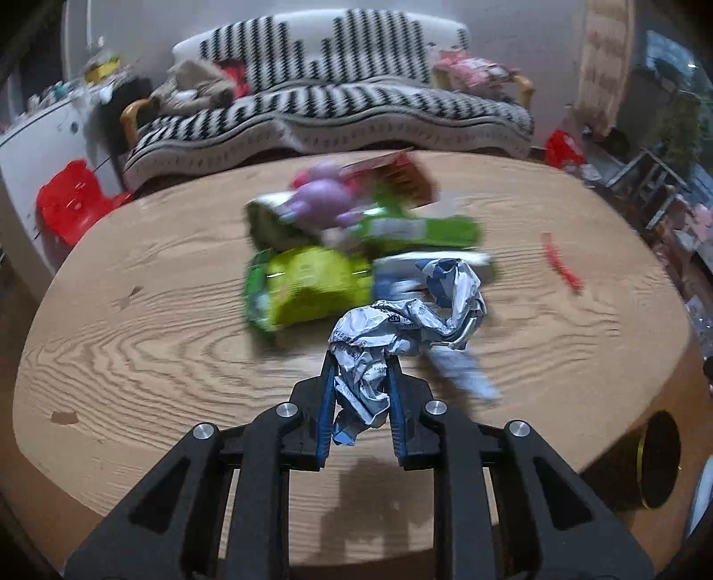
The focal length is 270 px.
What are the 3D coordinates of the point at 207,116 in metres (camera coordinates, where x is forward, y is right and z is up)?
(0.717, -0.530, 0.608)

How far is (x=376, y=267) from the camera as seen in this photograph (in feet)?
0.705

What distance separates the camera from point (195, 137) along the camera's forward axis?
695mm

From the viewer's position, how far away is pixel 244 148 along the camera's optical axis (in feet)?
2.480

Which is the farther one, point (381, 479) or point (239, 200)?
point (239, 200)

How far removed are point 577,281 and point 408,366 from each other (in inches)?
9.24

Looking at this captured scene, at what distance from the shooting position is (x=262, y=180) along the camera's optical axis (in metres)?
0.398

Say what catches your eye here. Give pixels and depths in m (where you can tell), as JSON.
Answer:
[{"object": "crumpled white-and-blue wrapper", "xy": [401, 330]}, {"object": "wooden table", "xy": [133, 321], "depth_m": 0.219}]

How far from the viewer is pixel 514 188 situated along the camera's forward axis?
0.395 m

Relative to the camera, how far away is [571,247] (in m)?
0.298

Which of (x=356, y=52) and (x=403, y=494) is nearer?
(x=403, y=494)

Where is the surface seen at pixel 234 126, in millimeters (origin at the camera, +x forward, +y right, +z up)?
(709, -401, 526)

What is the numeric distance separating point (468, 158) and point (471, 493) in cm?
55.7

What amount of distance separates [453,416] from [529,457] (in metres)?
0.027

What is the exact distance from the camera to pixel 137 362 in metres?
0.191

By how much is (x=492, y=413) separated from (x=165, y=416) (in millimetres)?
253

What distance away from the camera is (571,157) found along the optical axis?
58.78 inches

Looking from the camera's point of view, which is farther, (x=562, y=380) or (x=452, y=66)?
(x=452, y=66)
